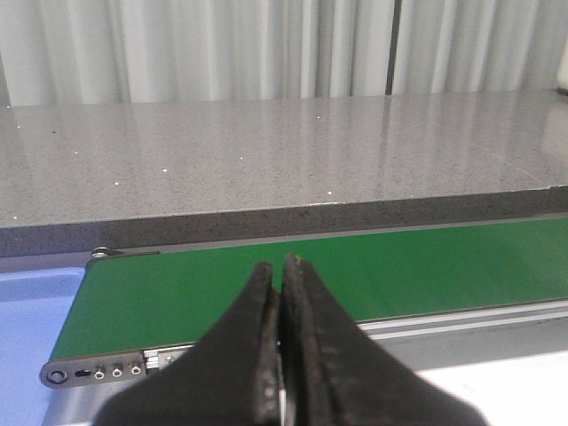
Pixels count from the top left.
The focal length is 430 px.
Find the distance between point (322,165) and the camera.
698 mm
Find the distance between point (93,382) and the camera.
367 mm
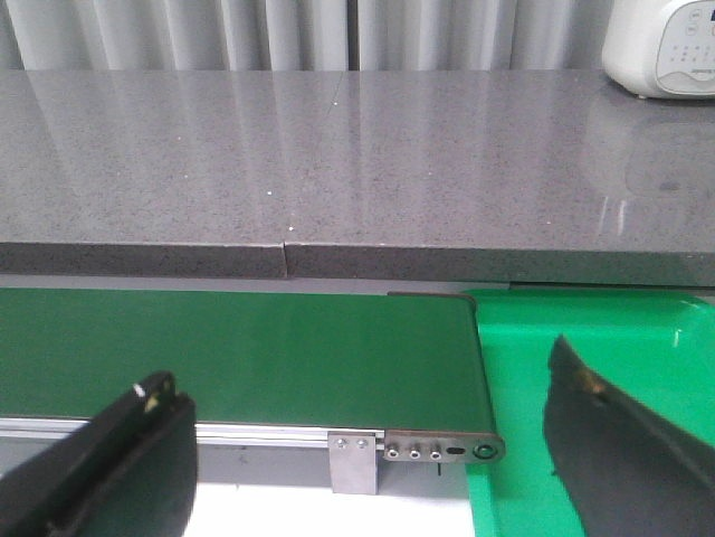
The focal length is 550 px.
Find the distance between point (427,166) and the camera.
686 mm
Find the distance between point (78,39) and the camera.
1114 mm
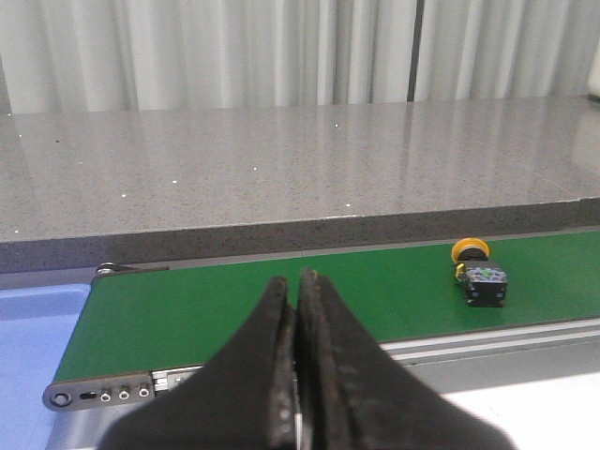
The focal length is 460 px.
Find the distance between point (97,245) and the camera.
535 mm
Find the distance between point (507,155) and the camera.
788 mm
